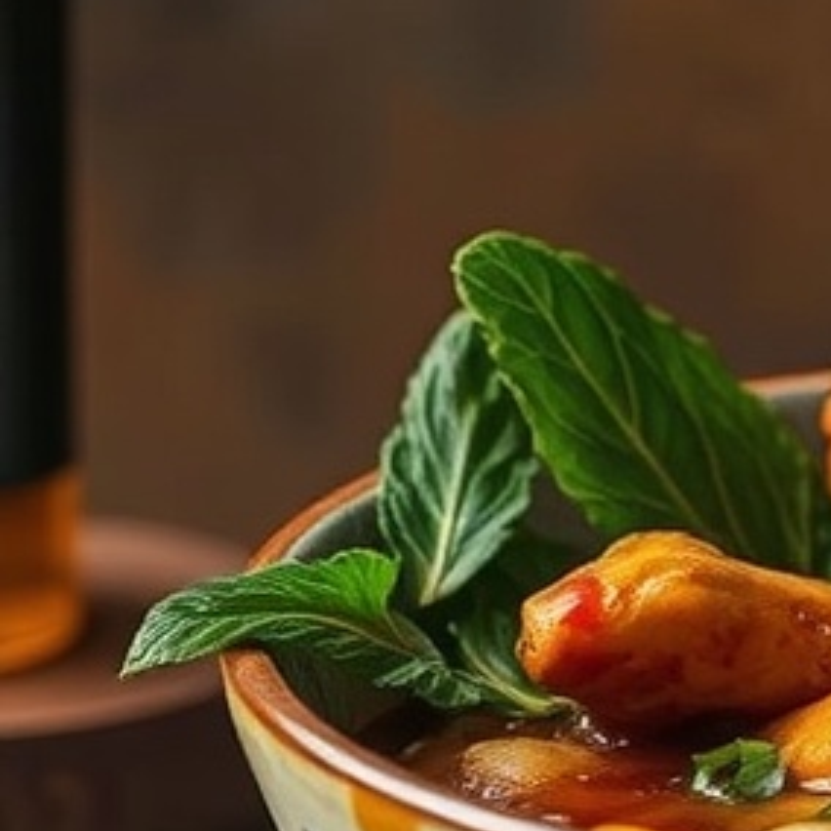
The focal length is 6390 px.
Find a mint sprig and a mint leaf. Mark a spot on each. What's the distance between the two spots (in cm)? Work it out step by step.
Mint sprig: at (490, 504), depth ≈ 67.3 cm
Mint leaf: at (645, 414), depth ≈ 68.0 cm
Difference across the image ≈ 1.9 cm
Depth difference = 68.0 - 67.3 = 0.7 cm
Straight-line distance = sqrt(difference across the image^2 + depth difference^2) = sqrt(1.9^2 + 0.7^2) = 2.0 cm
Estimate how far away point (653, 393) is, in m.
0.681
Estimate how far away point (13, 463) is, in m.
0.783
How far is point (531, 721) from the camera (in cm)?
65.0
